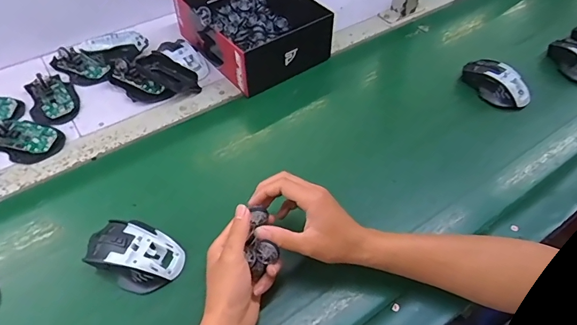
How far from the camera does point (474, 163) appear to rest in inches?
25.42

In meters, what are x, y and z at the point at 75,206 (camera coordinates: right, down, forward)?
(-0.287, 0.059, 0.542)

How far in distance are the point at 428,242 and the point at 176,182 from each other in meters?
0.37

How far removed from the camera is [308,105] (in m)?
0.68

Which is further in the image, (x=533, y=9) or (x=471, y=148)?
(x=533, y=9)

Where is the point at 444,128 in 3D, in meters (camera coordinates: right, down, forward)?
(0.260, -0.057, 0.671)

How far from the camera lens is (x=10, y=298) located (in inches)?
18.08

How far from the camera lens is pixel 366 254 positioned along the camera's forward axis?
0.43m

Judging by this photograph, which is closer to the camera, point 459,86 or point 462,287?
point 462,287

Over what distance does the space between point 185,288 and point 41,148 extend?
1.008 feet

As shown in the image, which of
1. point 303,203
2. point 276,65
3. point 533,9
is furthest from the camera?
point 533,9

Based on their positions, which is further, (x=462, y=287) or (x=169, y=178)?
(x=169, y=178)

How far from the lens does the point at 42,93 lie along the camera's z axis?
663 millimetres

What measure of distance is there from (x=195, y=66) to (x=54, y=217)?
33.0cm

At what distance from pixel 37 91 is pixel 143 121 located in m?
0.20

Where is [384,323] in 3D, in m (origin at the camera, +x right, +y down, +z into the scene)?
(0.107, 0.178, 0.446)

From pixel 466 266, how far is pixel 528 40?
624mm

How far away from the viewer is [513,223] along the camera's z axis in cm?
52.5

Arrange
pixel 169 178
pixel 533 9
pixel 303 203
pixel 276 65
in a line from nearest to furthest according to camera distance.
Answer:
pixel 303 203 → pixel 169 178 → pixel 276 65 → pixel 533 9

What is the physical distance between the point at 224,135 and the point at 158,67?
6.98 inches

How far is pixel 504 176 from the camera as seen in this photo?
628 mm

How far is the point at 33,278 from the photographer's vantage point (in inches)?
18.72

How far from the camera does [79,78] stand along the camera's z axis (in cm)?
70.3
